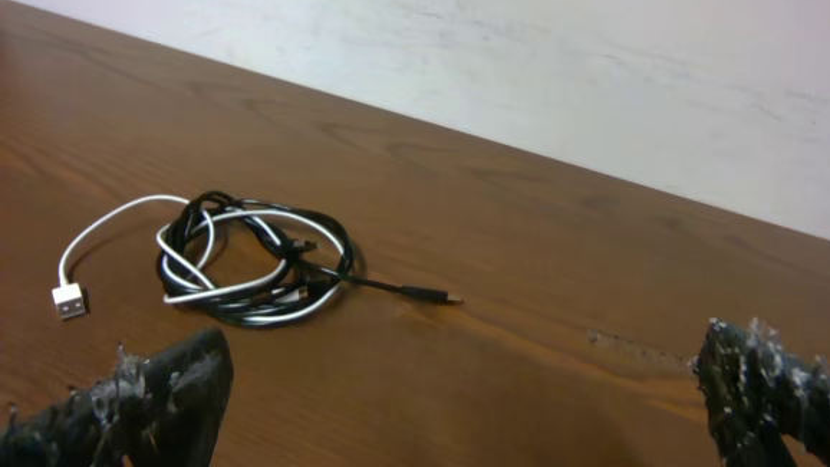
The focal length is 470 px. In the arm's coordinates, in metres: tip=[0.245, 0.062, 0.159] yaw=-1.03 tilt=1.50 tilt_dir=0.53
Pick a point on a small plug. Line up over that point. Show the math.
Small plug: pixel (68, 293)
Where the gripper would land: below the picture
Offset right in the picture ≈ -0.223 m
Offset up in the picture ≈ 0.159 m
Picture right, in the arm's axes = (cos(yaw), sin(yaw)) = (cos(-1.03), sin(-1.03)) = (0.515, -0.857)
Picture up, in the arm's axes = (-sin(yaw), cos(yaw)) = (0.857, 0.515)
Move = offset right × picture right + offset up × picture up = -0.223 × (0.515, -0.857) + 0.159 × (0.857, 0.515) = (0.021, 0.273) m
Goal = tip + move = (0.245, 0.062) + (0.021, 0.273) = (0.266, 0.335) m
Distance to move = √(0.021² + 0.273²) = 0.274 m
Lined up already (within 0.02 m)? 0.274 ≥ 0.02, so no
